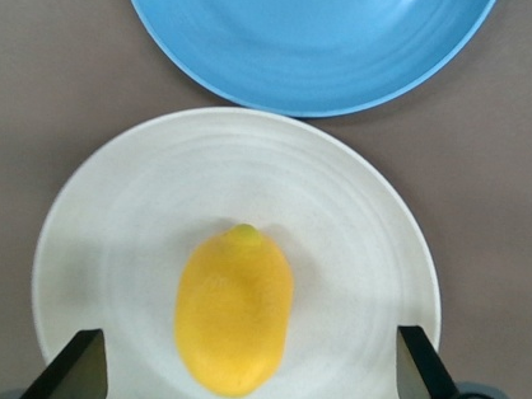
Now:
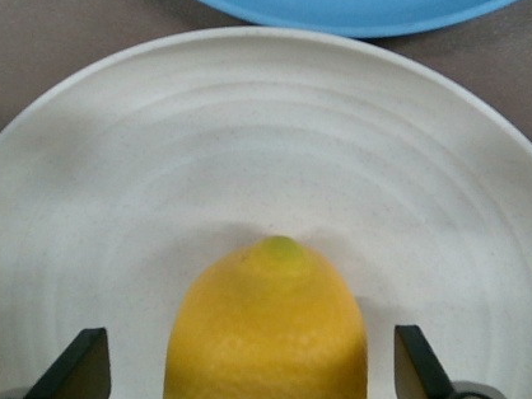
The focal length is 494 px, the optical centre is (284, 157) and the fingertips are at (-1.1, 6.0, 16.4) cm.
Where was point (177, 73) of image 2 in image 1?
[194, 128]
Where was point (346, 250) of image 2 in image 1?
[290, 239]
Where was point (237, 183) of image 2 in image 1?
[226, 193]
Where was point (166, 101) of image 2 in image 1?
[186, 142]
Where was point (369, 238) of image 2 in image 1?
[304, 232]
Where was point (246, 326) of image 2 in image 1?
[222, 268]
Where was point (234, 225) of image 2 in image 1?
[223, 219]
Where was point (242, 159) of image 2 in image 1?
[230, 179]
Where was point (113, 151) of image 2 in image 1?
[153, 170]
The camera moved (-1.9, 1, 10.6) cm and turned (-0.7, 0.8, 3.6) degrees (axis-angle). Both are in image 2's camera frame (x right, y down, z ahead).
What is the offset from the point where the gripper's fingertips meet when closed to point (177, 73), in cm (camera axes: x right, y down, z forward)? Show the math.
Match in image 1: (194, 128)
Lens distortion: small
Corrected for the turn = (194, 128) rotated by (0.7, -0.8, -3.6) degrees = (185, 128)
Parallax in y = 128 − 73 = 55 px
Pixels from centre = 128 − 157 = -29 px
Depth = (focal length × move down − pixels from centre × move ahead) ÷ parallax = (494 × 1 − (-29) × 10.6) ÷ 55 = (494 − (-307.4)) ÷ 55 = 801.4 ÷ 55 = 14.6 cm
Right of the camera = (x − centre x) × depth ÷ focal length = (177 − 284) × 14.6 ÷ 494 = -3.2 cm
Down from the camera = (y − centre y) × depth ÷ focal length = (73 − 157) × 14.6 ÷ 494 = -2.5 cm
From the fingertips = (right, down, depth) − fingertips = (-3.2, -2.5, 14.6) − (-1.1, 6.0, 16.4) = (-2.1, -8.5, -1.8) cm
Would closing now pinch that exact spot? no
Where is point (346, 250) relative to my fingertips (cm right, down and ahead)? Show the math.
Match in image 1: (290, 239)
Lens distortion: small
Corrected for the turn = (290, 239) rotated by (0.7, -0.8, -3.6) degrees = (288, 232)
Parallax in x = 288 − 346 = -58 px
Pixels from centre = 288 − 284 = 4 px
Depth = (focal length × move right − pixels from centre × move ahead) ÷ parallax = (494 × (-1.9) − 4 × 10.6) ÷ (-58) = (-938.6 − 42.4) ÷ (-58) = -981 ÷ (-58) = 16.9 cm
Right of the camera = (x − centre x) × depth ÷ focal length = (346 − 284) × 16.9 ÷ 494 = 2.1 cm
Down from the camera = (y − centre y) × depth ÷ focal length = (250 − 157) × 16.9 ÷ 494 = 3.2 cm
From the fingertips = (right, down, depth) − fingertips = (2.1, 3.2, 16.9) − (-1.1, 6.0, 16.4) = (3.2, -2.8, 0.5) cm
Would closing now pinch that exact spot? no
